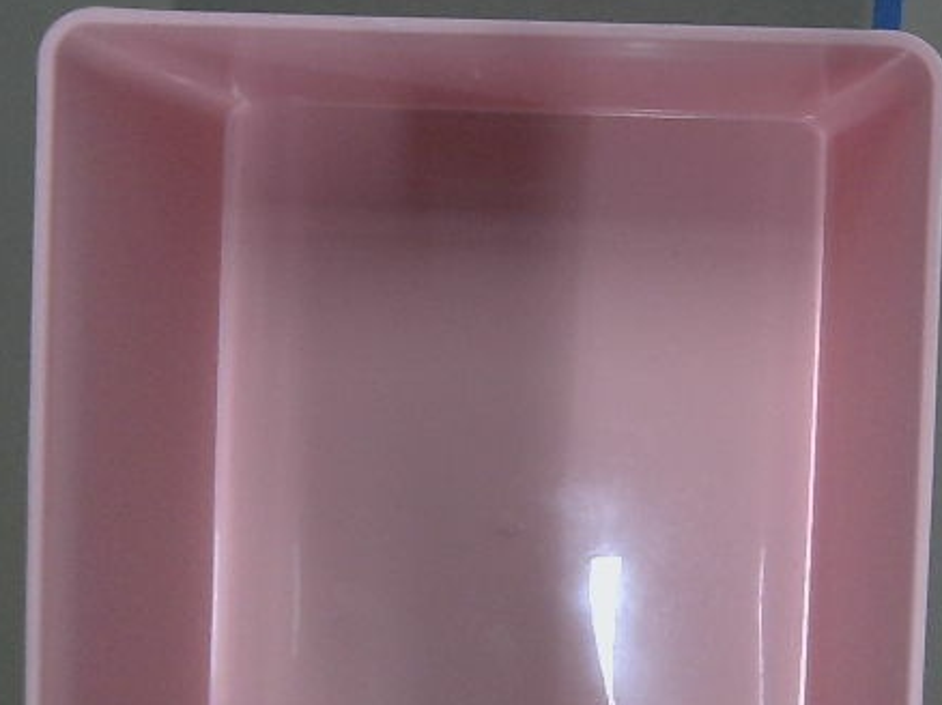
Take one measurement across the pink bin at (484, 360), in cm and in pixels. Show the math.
Physical span ≈ 24.6 cm
Edge pixels: (34, 393), (930, 417)
Span in the image = √((930 − 34)² + (417 − 393)²) = 896 px
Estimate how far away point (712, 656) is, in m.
0.368
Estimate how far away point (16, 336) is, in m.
0.378
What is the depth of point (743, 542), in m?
0.367
